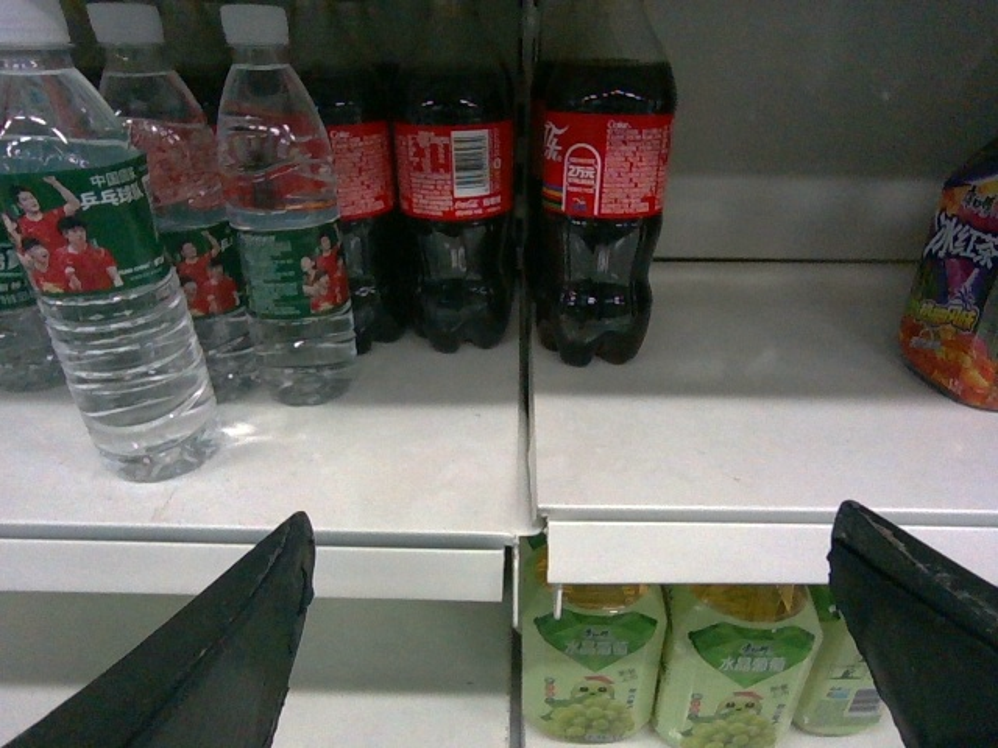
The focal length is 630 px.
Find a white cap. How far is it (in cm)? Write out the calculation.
Location: (247, 24)
Opposite edges: (223, 25), (287, 25)
Size in pixels = 287 - 223 = 64 px
Real size ≈ 3.0 cm
Depth = focal length × real size / size in pixels = 630 × 3.0 / 64 = 29.5 cm
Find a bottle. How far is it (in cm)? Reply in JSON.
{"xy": [109, 295], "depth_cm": 27.7}
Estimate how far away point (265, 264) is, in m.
0.348
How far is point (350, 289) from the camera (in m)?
0.427
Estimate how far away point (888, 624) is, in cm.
8.4
